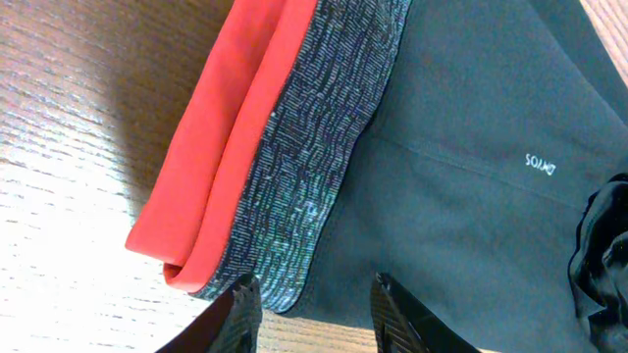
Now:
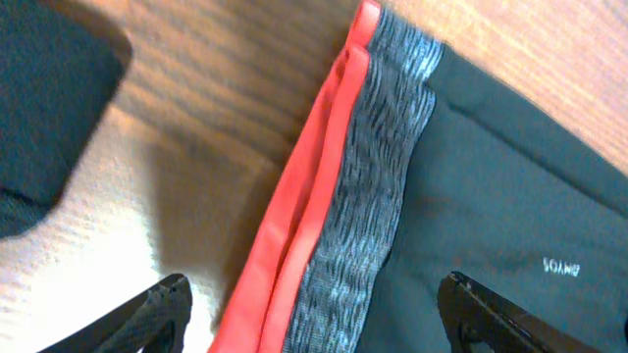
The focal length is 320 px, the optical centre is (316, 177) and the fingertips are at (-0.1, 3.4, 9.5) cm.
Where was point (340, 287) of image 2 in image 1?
[313, 145]
